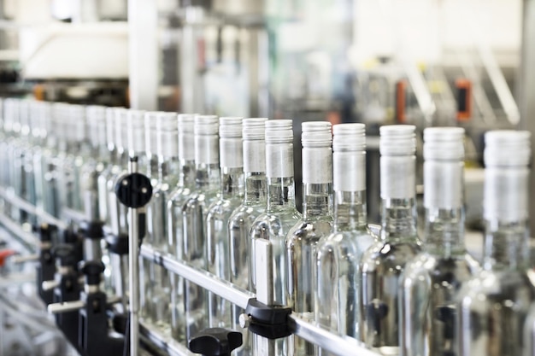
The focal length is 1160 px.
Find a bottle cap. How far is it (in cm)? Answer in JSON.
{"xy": [507, 148], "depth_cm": 83.3}
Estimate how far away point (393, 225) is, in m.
0.959
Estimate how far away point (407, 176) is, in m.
0.931
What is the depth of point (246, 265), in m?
1.136
